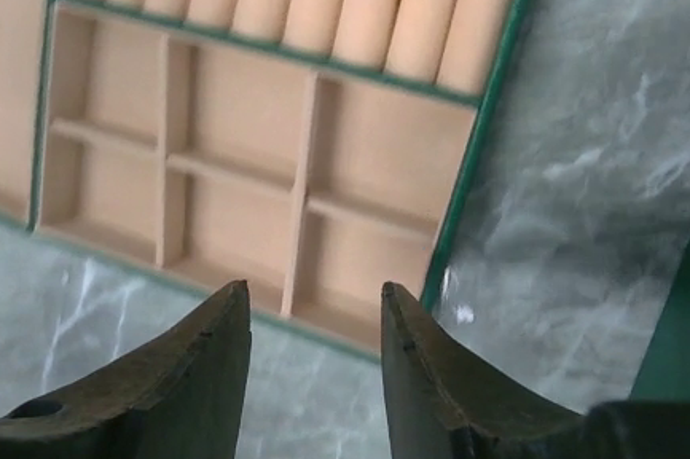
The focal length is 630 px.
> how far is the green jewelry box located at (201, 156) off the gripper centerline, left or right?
1.6 inches left.
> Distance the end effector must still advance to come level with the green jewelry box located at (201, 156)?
2.9 inches.
